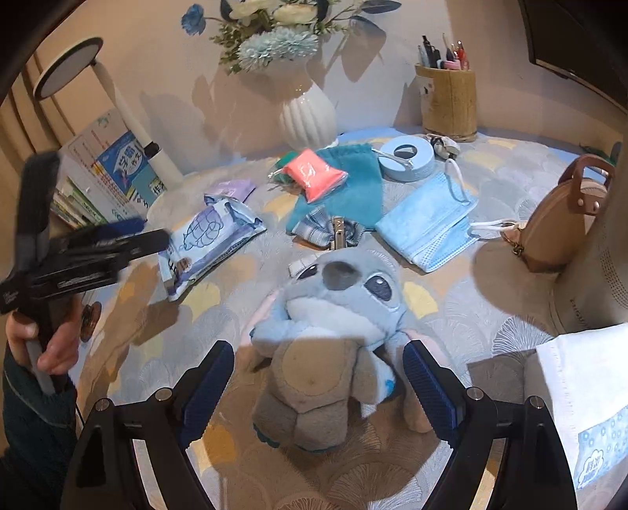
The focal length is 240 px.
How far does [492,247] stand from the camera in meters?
0.17

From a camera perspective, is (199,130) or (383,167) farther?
(199,130)

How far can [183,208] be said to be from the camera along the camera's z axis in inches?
15.08

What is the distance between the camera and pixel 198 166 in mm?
491

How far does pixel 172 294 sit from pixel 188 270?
35mm

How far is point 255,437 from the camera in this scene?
0.14 m

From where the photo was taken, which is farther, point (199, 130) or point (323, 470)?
point (199, 130)

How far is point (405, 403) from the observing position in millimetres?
125

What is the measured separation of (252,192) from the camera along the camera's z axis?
329 millimetres

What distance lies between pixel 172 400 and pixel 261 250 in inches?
7.81

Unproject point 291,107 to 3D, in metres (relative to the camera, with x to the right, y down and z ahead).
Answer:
(-0.035, -0.240, 0.280)

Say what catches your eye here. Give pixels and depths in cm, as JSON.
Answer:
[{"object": "worktop", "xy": [451, 298], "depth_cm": 15.9}]

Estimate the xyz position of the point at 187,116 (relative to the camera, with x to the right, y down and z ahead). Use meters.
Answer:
(-0.275, -0.341, 0.376)

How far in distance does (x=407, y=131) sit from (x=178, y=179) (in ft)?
1.60

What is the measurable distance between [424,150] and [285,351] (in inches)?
10.07

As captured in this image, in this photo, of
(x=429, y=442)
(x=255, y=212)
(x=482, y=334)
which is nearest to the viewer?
(x=429, y=442)

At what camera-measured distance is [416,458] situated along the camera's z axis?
0.11 metres

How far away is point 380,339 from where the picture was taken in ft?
0.41
